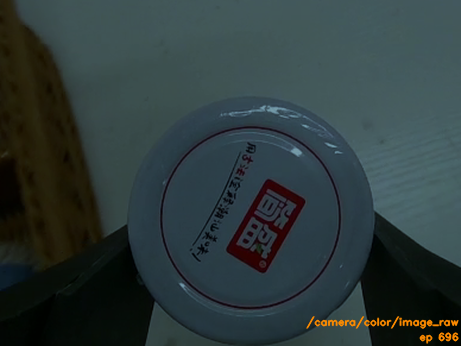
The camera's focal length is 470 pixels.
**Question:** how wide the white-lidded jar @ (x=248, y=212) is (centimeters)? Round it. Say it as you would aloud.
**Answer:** Six centimetres

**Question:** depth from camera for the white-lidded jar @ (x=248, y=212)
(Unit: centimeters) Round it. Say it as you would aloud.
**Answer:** Eleven centimetres

